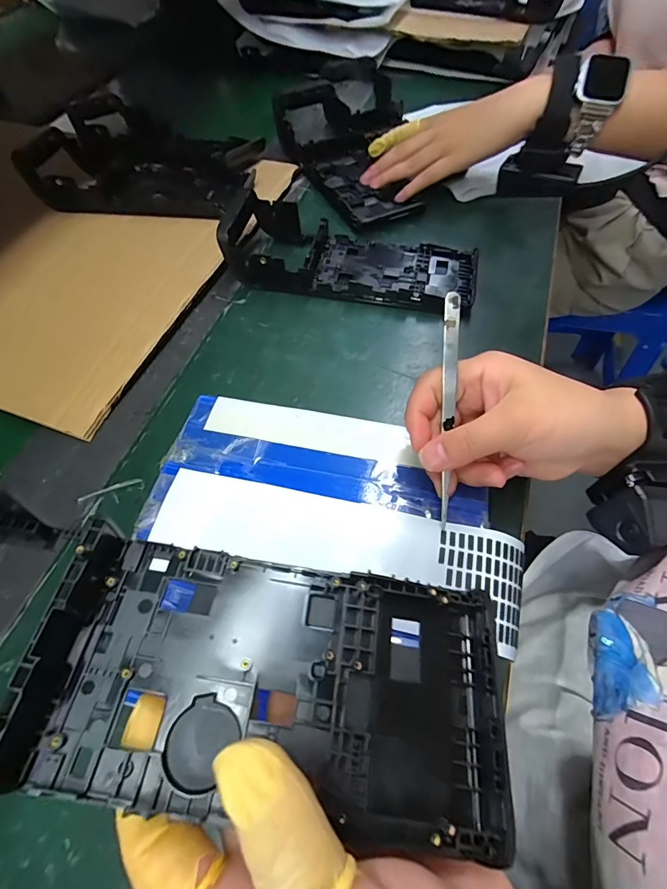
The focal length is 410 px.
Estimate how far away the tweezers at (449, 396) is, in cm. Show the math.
Edge pixels: (453, 292), (442, 526)
Physical size across the view: about 13.4 cm
Size in pixels = sqrt((453 - 442)^2 + (526 - 292)^2) = 234 px
Distance = focal length * physical size / size in pixels = 410 * 13.4 / 234 = 23.5 cm
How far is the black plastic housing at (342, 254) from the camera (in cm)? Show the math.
Edge pixels: (218, 223), (473, 305)
Physical size across the view: about 23.1 cm
Size in pixels = sqrt((473 - 218)^2 + (305 - 223)^2) = 268 px
Distance = focal length * physical size / size in pixels = 410 * 23.1 / 268 = 35.3 cm
